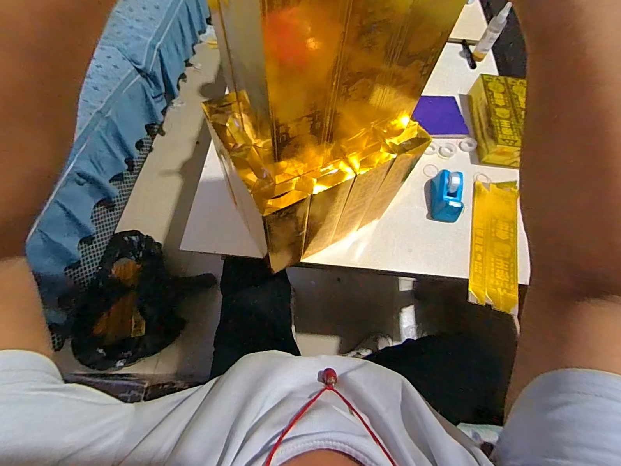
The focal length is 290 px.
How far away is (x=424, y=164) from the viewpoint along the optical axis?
71.7 cm

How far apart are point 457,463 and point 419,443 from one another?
0.030 m

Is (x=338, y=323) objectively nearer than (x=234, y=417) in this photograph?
No

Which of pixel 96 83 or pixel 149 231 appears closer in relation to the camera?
pixel 96 83

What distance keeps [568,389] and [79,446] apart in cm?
30.2

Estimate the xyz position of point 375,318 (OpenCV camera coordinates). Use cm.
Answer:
(24.3, 32.0, 107.4)

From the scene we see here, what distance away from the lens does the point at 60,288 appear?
84.3cm

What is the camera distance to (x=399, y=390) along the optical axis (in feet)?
0.923

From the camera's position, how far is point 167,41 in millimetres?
1099

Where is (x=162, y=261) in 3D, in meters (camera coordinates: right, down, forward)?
(-0.527, 0.100, 1.024)

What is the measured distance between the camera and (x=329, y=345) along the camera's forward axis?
102.5 centimetres

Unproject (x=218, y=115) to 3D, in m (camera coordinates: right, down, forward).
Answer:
(-0.130, -0.167, 0.407)

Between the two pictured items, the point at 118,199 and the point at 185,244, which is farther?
the point at 118,199

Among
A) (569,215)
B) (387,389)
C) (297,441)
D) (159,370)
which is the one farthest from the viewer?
(159,370)

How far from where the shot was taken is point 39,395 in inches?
6.29

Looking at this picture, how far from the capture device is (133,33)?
1.009m

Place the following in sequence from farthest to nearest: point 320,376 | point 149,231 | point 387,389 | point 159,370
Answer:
point 149,231 > point 159,370 > point 320,376 > point 387,389

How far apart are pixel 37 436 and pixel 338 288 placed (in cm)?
98.6

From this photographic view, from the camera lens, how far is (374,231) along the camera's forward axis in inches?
25.32

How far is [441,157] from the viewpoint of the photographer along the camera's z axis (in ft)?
2.411

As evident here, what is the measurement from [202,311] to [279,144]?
0.934 metres

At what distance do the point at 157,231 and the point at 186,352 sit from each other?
0.511 meters

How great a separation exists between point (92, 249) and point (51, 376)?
3.166ft
